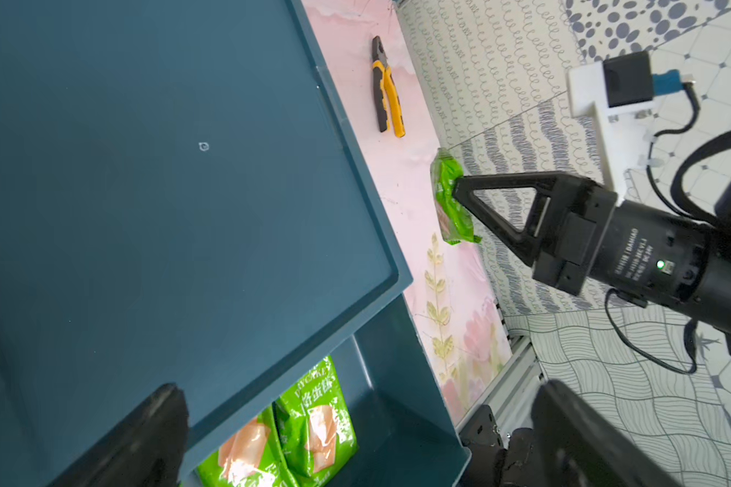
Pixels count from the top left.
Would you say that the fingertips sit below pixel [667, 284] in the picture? yes
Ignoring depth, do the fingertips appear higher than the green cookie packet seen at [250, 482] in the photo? yes
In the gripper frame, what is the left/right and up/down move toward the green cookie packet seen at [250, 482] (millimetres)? 54 mm left / 111 mm down
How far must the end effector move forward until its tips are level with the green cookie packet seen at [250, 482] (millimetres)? 39 mm
